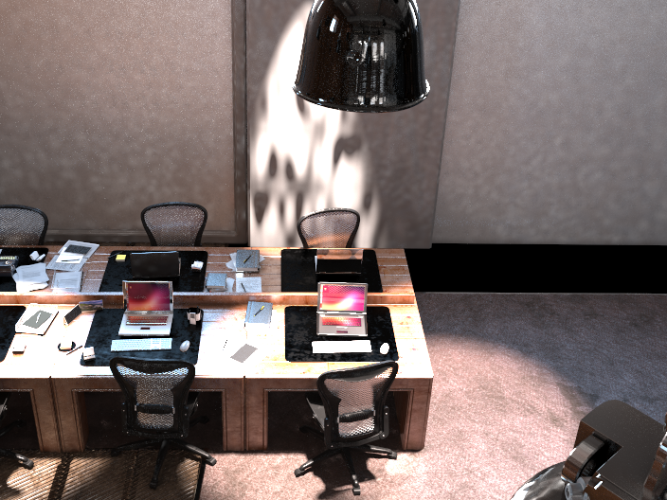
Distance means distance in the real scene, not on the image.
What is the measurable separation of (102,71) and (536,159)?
4.44 meters

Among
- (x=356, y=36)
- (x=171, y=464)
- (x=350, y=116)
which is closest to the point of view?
(x=356, y=36)

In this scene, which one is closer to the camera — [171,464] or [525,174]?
[171,464]

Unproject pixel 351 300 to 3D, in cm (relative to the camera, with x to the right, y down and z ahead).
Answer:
(14, 40, 667)

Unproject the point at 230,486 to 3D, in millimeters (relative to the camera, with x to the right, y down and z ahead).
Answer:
(-745, 1706, 6166)

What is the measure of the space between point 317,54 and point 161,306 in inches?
171

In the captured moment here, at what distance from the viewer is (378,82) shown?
2502mm

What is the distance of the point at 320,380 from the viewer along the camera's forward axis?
18.8 feet

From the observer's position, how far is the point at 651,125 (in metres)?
8.54

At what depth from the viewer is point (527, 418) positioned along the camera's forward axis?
6907mm

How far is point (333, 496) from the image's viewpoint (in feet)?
20.1

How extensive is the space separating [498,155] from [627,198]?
5.05 ft

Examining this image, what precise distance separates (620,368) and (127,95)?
5.22 metres

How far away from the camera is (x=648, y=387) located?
23.9ft

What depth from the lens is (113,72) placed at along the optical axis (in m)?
7.93

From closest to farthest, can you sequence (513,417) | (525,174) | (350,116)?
(513,417) < (350,116) < (525,174)

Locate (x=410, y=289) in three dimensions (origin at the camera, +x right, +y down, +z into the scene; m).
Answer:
(0.65, 0.33, 7.09)

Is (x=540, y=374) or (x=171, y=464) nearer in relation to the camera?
(x=171, y=464)

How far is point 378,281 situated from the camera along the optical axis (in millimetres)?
7149

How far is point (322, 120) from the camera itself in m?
7.96

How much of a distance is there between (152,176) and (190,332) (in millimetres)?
2627

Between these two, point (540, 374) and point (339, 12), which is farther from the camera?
point (540, 374)

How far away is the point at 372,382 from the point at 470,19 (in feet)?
12.5
